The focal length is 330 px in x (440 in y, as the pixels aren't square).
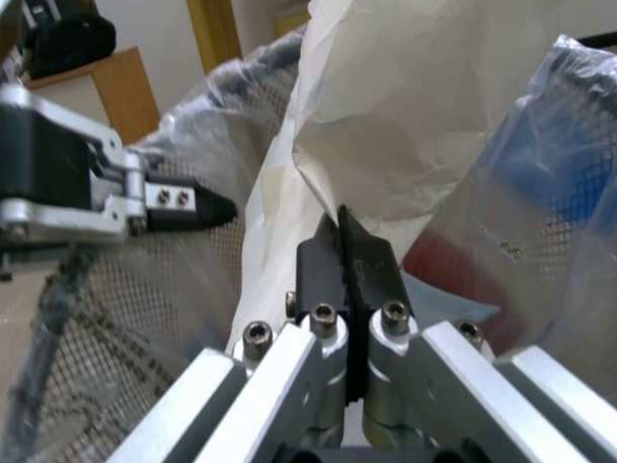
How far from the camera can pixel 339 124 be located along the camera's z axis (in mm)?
129

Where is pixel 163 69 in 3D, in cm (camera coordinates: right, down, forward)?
(-89.4, -75.3, 203.1)

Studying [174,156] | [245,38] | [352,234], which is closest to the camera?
[352,234]

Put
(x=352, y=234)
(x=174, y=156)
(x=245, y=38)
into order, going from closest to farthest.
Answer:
(x=352, y=234) < (x=174, y=156) < (x=245, y=38)

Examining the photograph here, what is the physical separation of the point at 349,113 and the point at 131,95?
1452 mm

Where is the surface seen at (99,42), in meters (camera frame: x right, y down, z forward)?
(-0.790, -0.536, 1.240)

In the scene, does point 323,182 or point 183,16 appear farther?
point 183,16

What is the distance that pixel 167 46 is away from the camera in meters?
1.972

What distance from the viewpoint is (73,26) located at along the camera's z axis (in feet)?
3.865

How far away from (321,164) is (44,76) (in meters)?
1.479

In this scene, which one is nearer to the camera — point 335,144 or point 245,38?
point 335,144

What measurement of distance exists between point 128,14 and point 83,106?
1.017m

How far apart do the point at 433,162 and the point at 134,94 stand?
1.480 meters

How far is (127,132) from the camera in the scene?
128.5 centimetres

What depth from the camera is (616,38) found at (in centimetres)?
140.0

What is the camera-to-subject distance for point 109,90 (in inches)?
47.53

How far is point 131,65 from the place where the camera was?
133.8 cm

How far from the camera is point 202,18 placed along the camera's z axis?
146.0cm

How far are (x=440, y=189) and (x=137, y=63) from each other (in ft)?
5.043

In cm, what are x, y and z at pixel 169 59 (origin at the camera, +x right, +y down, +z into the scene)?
(-84.3, -78.7, 199.9)

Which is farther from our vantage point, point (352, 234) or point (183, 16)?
point (183, 16)

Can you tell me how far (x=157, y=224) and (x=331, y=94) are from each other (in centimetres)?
11.9

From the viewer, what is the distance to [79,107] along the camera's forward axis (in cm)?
118.8
